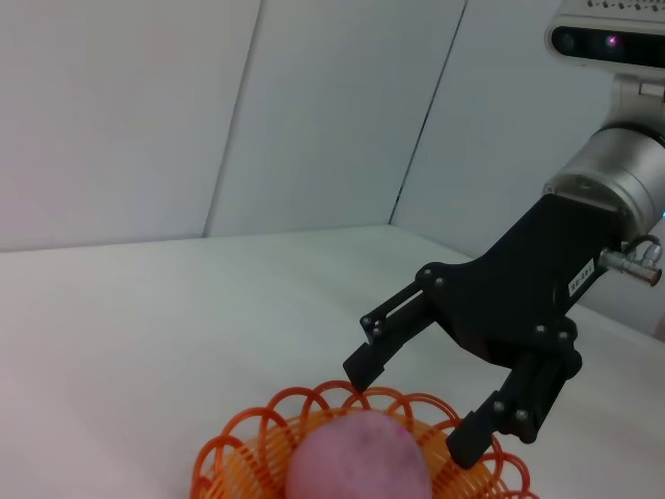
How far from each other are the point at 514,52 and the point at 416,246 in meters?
0.27

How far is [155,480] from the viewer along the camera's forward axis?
28.4 centimetres

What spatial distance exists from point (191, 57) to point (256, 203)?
0.579ft

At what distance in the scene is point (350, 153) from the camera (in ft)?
2.43

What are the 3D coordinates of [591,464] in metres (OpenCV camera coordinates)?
(0.170, 0.136, 0.410)

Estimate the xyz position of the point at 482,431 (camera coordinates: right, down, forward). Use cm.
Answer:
(6.1, 7.0, 24.7)

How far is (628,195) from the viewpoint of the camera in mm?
279

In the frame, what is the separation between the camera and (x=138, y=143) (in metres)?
0.51

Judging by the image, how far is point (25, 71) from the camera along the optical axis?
1.359 ft

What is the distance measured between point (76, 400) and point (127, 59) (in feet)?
0.85

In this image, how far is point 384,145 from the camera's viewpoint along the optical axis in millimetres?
791

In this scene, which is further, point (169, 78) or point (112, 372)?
point (169, 78)

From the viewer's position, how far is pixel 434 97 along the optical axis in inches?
32.93

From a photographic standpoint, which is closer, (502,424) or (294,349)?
(502,424)

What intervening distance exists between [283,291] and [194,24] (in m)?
0.23

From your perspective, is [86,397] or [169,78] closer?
[86,397]

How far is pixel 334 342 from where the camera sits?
0.47m

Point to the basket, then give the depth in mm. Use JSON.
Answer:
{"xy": [244, 452], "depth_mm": 275}
